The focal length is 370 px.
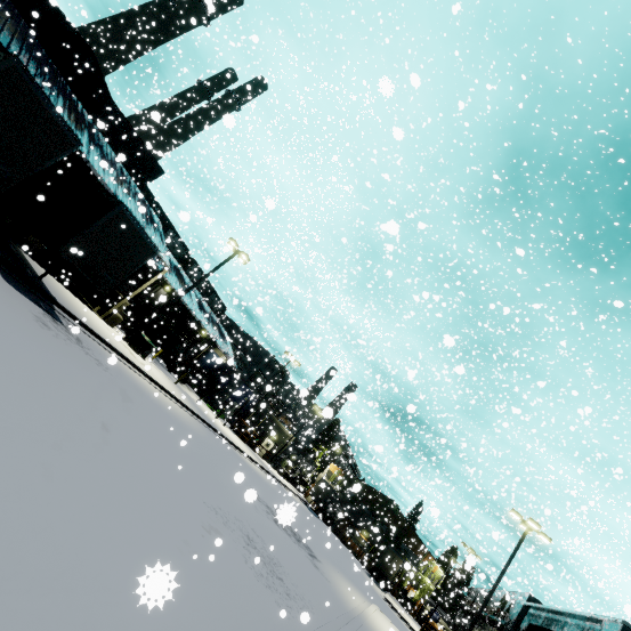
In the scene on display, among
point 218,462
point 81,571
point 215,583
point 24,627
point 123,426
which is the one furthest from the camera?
point 218,462

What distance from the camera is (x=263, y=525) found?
1624cm

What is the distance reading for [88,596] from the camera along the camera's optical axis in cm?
445

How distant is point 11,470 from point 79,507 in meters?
1.14

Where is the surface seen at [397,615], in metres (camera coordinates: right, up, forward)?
(8.13, -29.26, 36.22)

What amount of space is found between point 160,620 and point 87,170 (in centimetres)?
2903

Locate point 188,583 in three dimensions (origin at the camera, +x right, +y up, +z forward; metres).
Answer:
(-2.20, -4.70, 6.68)

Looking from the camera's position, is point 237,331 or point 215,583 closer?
point 215,583

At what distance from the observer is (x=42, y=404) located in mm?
7513

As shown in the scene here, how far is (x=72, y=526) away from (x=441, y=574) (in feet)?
213

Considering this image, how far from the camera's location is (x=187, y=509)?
9739mm

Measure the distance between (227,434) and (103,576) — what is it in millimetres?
30681

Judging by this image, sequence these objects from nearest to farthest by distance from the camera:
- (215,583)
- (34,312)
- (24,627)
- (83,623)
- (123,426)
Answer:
1. (24,627)
2. (83,623)
3. (215,583)
4. (123,426)
5. (34,312)

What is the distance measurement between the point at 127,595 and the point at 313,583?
12.9m

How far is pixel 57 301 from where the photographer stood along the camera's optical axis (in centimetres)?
1583

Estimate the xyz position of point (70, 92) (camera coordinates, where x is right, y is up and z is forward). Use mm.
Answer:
(-15040, 13728, 22821)

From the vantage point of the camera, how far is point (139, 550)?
6.20 metres

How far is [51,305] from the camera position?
15.4 metres

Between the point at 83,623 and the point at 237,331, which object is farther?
the point at 237,331

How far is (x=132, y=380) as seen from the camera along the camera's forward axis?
698 inches

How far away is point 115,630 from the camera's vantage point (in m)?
4.38

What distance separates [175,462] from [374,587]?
1548 inches

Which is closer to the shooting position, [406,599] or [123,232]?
[123,232]
